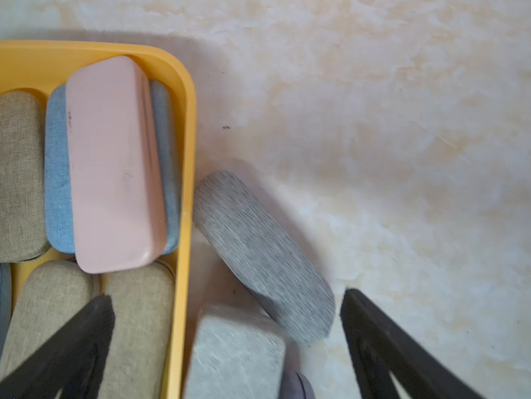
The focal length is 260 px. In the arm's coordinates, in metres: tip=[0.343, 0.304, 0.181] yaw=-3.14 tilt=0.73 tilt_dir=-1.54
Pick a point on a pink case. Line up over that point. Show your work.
Pink case: pixel (118, 211)
Spot straight below the gripper: (235, 269)
Gap right in the picture ≈ -0.091 m
Gap up in the picture ≈ 0.042 m
Picture right, in the arm's axes = (cos(yaw), sin(yaw)) = (cos(-3.14), sin(-3.14)) = (-1.000, -0.002)
Picture up, in the arm's axes = (-sin(yaw), cos(yaw)) = (0.002, -1.000)
Move = gap right × picture right + gap up × picture up = -0.091 × (-1.000, -0.002) + 0.042 × (0.002, -1.000) = (0.091, -0.042) m
Target = tip + move = (0.343, 0.304) + (0.091, -0.042) = (0.434, 0.262) m
Distance to move = √(0.091² + (-0.042)²) = 0.100 m
Lined up already (within 0.02 m)? 0.100 ≥ 0.02, so no
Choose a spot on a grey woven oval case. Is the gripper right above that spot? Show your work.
Grey woven oval case: pixel (255, 248)
Spot straight below the gripper: (235, 269)
Gap right in the picture ≈ 0.018 m
Gap up in the picture ≈ 0.017 m
Picture right, in the arm's axes = (cos(yaw), sin(yaw)) = (cos(-3.14), sin(-3.14)) = (-1.000, -0.002)
Picture up, in the arm's axes = (-sin(yaw), cos(yaw)) = (0.002, -1.000)
Move = gap right × picture right + gap up × picture up = 0.018 × (-1.000, -0.002) + 0.017 × (0.002, -1.000) = (-0.018, -0.017) m
Target = tip + move = (0.343, 0.304) + (-0.018, -0.017) = (0.325, 0.287) m
Distance to move = √((-0.018)² + (-0.017)²) = 0.025 m
Lined up (within 0.02 m)? 0.025 ≥ 0.02, so no
